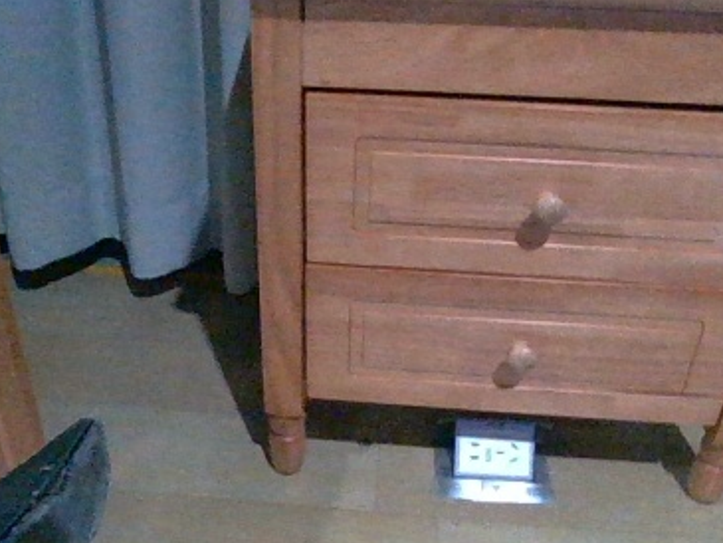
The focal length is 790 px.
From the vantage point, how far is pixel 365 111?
0.58 metres

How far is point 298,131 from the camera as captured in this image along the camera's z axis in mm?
590

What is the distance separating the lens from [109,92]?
3.031ft

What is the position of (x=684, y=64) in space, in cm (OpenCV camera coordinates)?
(22.0, -14.1, 54.3)

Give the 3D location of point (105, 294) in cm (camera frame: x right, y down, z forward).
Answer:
(-34.5, 3.1, 106.2)

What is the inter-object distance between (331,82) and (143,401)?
47.2cm

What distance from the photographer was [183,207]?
0.99 metres

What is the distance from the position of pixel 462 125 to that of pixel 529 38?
76mm

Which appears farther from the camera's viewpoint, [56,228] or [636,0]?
[56,228]

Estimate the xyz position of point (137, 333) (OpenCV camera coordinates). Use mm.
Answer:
(-281, 79, 988)

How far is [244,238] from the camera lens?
0.98 metres

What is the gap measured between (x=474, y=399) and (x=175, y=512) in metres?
0.30

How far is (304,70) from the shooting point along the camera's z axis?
569 millimetres

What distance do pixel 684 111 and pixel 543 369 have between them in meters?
0.24

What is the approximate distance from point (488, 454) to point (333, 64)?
424mm

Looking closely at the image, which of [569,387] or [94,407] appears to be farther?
[94,407]

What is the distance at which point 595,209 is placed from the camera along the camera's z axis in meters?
0.60

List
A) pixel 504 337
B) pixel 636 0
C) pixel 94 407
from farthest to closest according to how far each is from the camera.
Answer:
pixel 94 407 > pixel 504 337 > pixel 636 0

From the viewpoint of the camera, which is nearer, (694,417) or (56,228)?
(694,417)

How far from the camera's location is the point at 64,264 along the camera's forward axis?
1.12m

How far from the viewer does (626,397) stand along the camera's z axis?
69.2 centimetres

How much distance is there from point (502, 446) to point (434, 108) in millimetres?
369

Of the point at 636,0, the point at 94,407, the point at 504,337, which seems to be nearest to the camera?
the point at 636,0
